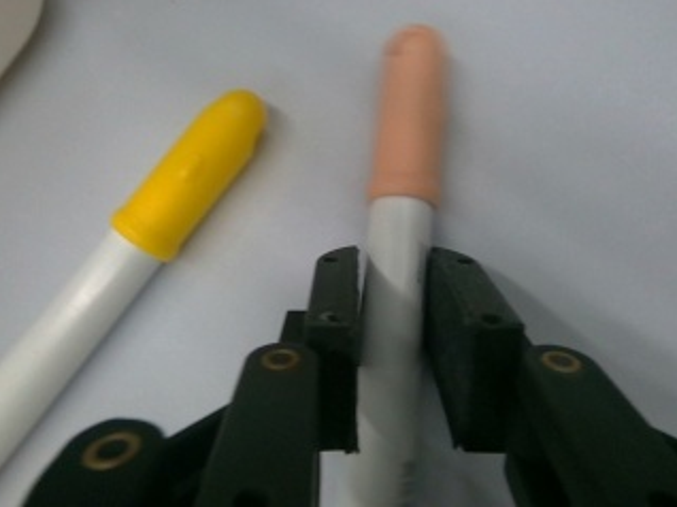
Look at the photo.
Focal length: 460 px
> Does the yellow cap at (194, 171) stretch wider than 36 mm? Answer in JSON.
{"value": false}
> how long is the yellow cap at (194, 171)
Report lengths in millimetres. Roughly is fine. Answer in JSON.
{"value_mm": 46}
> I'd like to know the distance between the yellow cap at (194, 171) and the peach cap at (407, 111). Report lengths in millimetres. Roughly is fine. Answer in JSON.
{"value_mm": 54}
